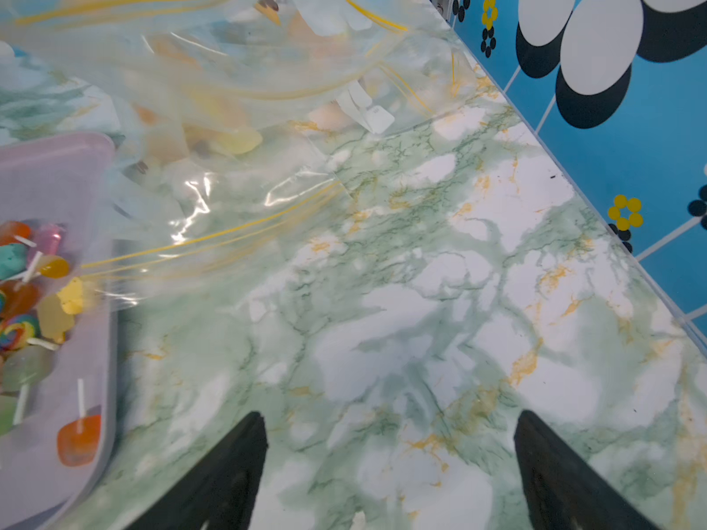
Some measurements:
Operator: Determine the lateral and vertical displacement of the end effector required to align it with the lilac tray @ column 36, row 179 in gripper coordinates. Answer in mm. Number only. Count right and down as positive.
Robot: -284, -34
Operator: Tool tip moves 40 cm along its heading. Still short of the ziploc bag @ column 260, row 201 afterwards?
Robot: no
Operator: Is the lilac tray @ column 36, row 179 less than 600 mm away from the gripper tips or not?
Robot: yes
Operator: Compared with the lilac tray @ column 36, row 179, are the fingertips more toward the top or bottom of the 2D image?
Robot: bottom
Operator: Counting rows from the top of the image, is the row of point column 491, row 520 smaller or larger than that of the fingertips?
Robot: larger
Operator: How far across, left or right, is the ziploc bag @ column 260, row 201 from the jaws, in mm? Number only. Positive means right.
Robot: -101
